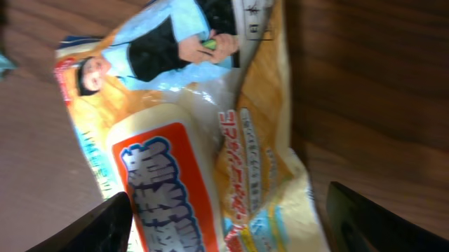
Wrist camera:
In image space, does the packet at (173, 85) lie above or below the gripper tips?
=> Above
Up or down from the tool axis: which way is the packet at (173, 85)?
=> Up
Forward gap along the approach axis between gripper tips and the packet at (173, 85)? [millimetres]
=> 6 millimetres
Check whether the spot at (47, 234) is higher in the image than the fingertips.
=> No
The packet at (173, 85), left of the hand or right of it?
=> Left
